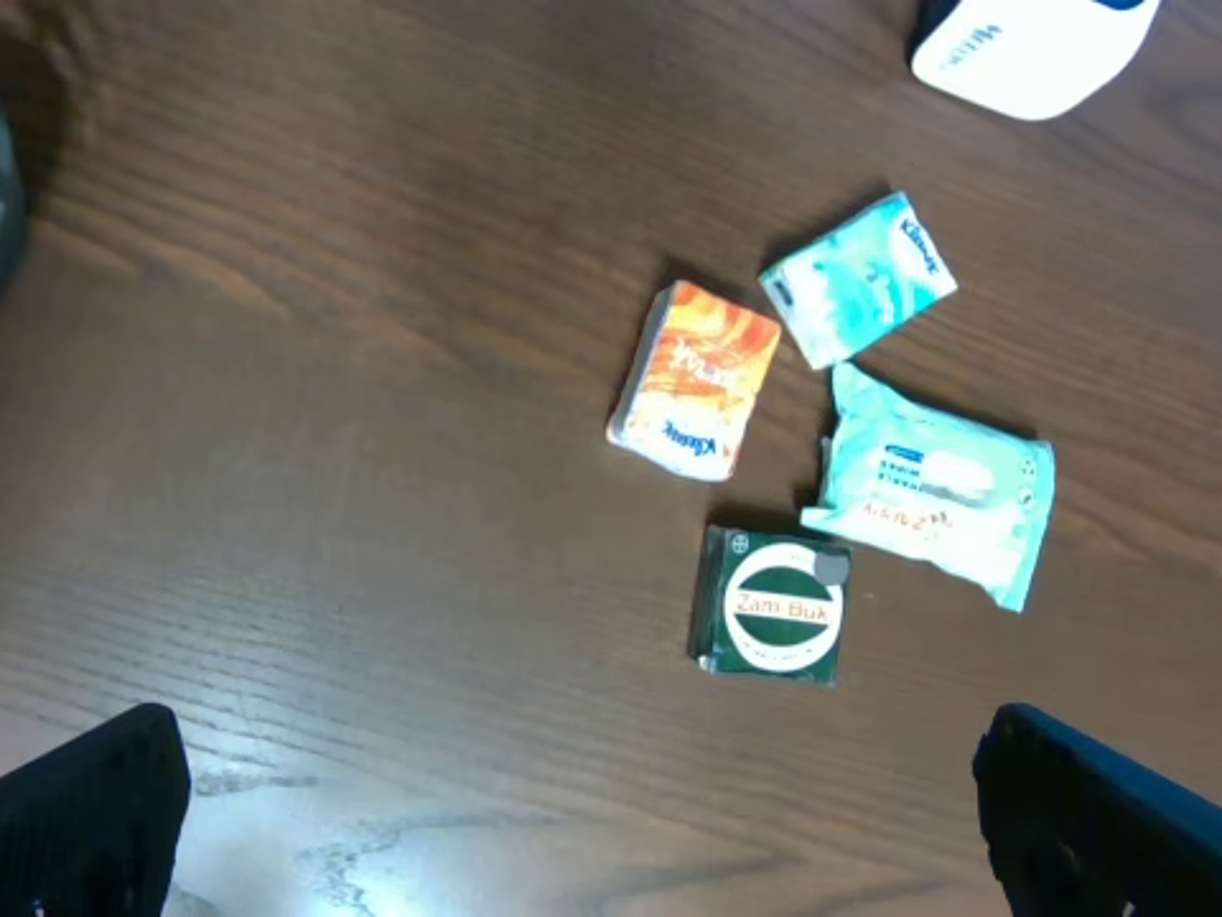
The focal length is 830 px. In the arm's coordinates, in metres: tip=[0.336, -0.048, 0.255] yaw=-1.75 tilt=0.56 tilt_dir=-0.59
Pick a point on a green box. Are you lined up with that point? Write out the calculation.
Green box: at (775, 576)
Where the gripper would land: (419, 571)
Gap right in the picture ~ 0.151 m
Gap up in the picture ~ -0.002 m
Picture right, in the arm's axes = (cos(yaw), sin(yaw)) = (cos(-1.75), sin(-1.75)) = (-0.178, -0.984)
Picture up, in the arm's axes = (-sin(yaw), cos(yaw)) = (0.984, -0.178)
Move = gap right * picture right + gap up * picture up = 0.151 * (-0.178, -0.984) + (-0.002) * (0.984, -0.178) = (-0.029, -0.148) m
New position = tip + move = (0.336, -0.048) + (-0.029, -0.148) = (0.307, -0.196) m
Distance to move = sqrt((-0.029)**2 + (-0.148)**2) = 0.151 m
Lined up (within 0.02 m)? 0.151 >= 0.02, so no
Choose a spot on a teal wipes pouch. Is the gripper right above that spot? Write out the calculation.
Teal wipes pouch: at (938, 485)
Where the gripper would land: (419, 571)
Gap right in the picture ~ 0.225 m
Gap up in the picture ~ 0.039 m
Picture right, in the arm's axes = (cos(yaw), sin(yaw)) = (cos(-1.75), sin(-1.75)) = (-0.178, -0.984)
Picture up, in the arm's axes = (-sin(yaw), cos(yaw)) = (0.984, -0.178)
Move = gap right * picture right + gap up * picture up = 0.225 * (-0.178, -0.984) + 0.039 * (0.984, -0.178) = (-0.002, -0.228) m
New position = tip + move = (0.336, -0.048) + (-0.002, -0.228) = (0.334, -0.276) m
Distance to move = sqrt((-0.002)**2 + (-0.228)**2) = 0.228 m
Lined up (within 0.02 m)? 0.228 >= 0.02, so no
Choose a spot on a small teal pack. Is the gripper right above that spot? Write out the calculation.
Small teal pack: at (864, 278)
Where the gripper would land: (419, 571)
Gap right in the picture ~ 0.191 m
Gap up in the picture ~ 0.130 m
Picture right, in the arm's axes = (cos(yaw), sin(yaw)) = (cos(-1.75), sin(-1.75)) = (-0.178, -0.984)
Picture up, in the arm's axes = (-sin(yaw), cos(yaw)) = (0.984, -0.178)
Move = gap right * picture right + gap up * picture up = 0.191 * (-0.178, -0.984) + 0.130 * (0.984, -0.178) = (0.094, -0.211) m
New position = tip + move = (0.336, -0.048) + (0.094, -0.211) = (0.430, -0.259) m
Distance to move = sqrt(0.094**2 + (-0.211)**2) = 0.231 m
Lined up (within 0.02 m)? 0.231 >= 0.02, so no
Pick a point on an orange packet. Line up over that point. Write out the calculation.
Orange packet: at (678, 424)
Where the gripper would land: (419, 571)
Gap right in the picture ~ 0.105 m
Gap up in the picture ~ 0.063 m
Picture right, in the arm's axes = (cos(yaw), sin(yaw)) = (cos(-1.75), sin(-1.75)) = (-0.178, -0.984)
Picture up, in the arm's axes = (-sin(yaw), cos(yaw)) = (0.984, -0.178)
Move = gap right * picture right + gap up * picture up = 0.105 * (-0.178, -0.984) + 0.063 * (0.984, -0.178) = (0.043, -0.115) m
New position = tip + move = (0.336, -0.048) + (0.043, -0.115) = (0.379, -0.163) m
Distance to move = sqrt(0.043**2 + (-0.115)**2) = 0.123 m
Lined up before moving (within 0.02 m)? 0.123 >= 0.02, so no
